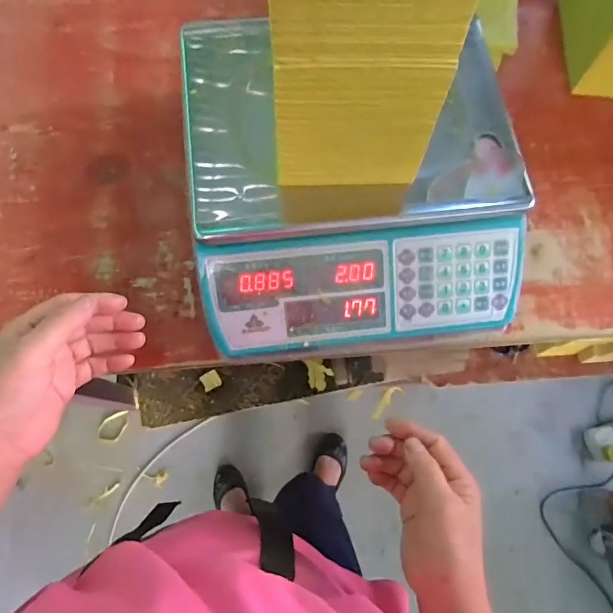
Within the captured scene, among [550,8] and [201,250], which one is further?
[550,8]

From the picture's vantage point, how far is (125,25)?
1.748 feet

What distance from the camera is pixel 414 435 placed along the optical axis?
376mm

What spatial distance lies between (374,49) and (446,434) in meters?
1.214

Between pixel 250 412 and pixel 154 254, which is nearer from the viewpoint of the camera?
pixel 154 254

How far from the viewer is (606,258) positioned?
0.473m

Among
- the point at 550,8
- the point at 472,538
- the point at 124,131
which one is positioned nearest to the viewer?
the point at 472,538

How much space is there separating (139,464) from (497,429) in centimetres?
104.1

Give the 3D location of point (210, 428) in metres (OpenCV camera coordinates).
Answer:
(-0.276, 0.350, 1.217)

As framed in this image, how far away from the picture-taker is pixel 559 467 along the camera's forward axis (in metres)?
1.251

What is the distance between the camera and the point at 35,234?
1.484 feet

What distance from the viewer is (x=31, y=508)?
3.573 feet

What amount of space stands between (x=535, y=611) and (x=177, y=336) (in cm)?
133.6

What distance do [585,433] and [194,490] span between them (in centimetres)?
116.0

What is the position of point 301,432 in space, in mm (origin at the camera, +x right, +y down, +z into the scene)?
(-15, 371, 1249)

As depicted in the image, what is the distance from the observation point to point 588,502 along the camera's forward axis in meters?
1.179

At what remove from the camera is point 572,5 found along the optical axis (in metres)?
0.541

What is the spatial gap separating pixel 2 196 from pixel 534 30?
27.08 inches

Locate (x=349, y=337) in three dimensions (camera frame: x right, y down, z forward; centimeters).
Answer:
(4.1, 2.9, 39.9)

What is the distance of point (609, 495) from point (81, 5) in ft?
5.046

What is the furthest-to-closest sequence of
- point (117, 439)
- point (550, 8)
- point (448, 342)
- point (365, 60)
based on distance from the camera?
point (117, 439) → point (550, 8) → point (448, 342) → point (365, 60)

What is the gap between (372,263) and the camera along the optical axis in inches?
15.17

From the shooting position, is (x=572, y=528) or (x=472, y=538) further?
(x=572, y=528)
